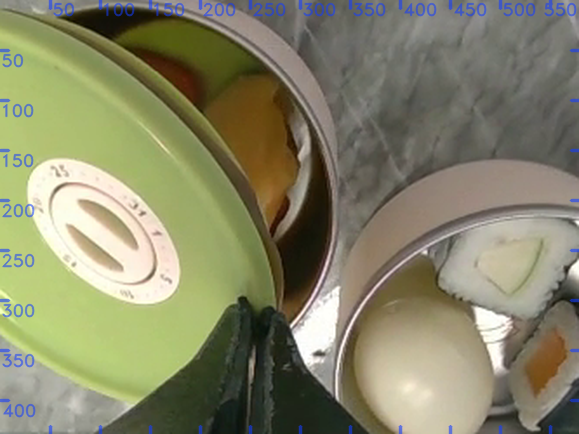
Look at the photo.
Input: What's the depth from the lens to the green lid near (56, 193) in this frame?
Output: roughly 6.0 inches
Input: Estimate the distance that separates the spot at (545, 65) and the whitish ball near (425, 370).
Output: roughly 4.4 inches
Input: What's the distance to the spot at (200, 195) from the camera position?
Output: roughly 5.3 inches
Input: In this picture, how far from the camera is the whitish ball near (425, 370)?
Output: roughly 9.1 inches
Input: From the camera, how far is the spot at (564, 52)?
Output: roughly 9.2 inches
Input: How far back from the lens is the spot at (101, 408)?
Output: roughly 11.8 inches
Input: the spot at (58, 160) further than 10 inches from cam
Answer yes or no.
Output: no
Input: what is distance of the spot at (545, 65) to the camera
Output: roughly 9.3 inches
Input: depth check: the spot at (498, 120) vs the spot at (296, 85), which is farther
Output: the spot at (498, 120)
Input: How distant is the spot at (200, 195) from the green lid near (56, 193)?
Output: roughly 1.5 inches
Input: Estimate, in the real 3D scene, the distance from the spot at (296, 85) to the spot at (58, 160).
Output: roughly 2.6 inches
